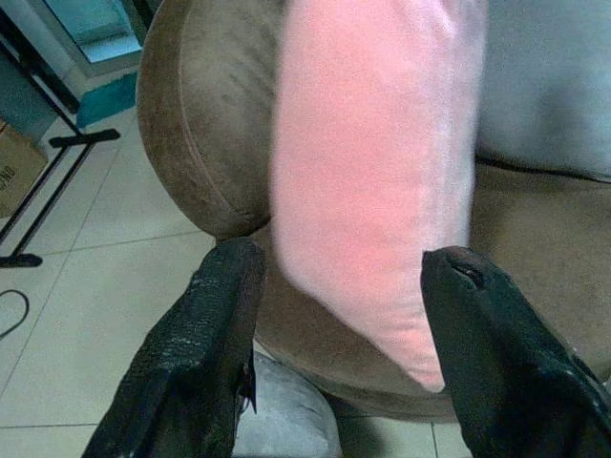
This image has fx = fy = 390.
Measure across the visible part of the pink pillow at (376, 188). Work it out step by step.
Real size ≈ 18.7 cm
Edges: (272, 181), (470, 196)
Apparent size = √((470 − 272)² + (196 − 181)²) = 199 px
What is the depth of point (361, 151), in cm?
31.5
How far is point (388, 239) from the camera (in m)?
0.327
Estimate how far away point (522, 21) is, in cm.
49.2
